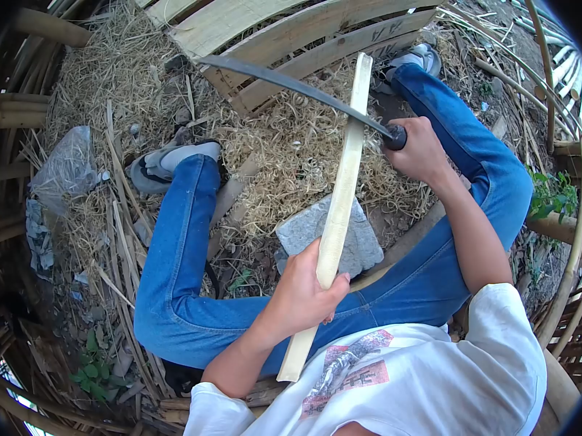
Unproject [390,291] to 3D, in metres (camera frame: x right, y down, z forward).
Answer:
(0.184, 0.132, 0.365)

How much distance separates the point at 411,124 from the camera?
0.840 ft

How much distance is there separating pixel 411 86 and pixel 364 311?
1.726ft

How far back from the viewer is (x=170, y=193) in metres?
0.431

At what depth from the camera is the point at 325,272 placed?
0.865ft

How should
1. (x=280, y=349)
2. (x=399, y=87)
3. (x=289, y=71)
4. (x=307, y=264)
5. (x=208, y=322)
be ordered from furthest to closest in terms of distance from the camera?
(x=399, y=87), (x=289, y=71), (x=208, y=322), (x=280, y=349), (x=307, y=264)

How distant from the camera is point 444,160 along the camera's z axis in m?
0.262

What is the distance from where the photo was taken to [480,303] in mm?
211

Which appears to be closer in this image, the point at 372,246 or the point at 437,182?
the point at 437,182

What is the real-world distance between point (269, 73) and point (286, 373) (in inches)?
14.91

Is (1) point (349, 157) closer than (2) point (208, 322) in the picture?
Yes

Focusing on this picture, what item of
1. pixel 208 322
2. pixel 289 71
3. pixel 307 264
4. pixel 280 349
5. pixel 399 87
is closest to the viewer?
pixel 307 264

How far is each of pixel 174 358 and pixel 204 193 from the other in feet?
1.118

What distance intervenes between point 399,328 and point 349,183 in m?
0.256

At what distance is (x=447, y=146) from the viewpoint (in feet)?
1.294

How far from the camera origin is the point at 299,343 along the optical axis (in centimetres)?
25.8

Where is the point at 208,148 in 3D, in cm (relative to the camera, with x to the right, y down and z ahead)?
(-20.1, -17.3, 50.5)

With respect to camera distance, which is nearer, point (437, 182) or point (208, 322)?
point (437, 182)

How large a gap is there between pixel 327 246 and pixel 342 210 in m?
0.047

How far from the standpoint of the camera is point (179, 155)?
0.486 meters

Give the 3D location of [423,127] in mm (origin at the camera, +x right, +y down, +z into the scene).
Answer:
(183, -125, 251)

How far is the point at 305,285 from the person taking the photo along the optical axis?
0.236m

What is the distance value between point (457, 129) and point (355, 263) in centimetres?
38.6
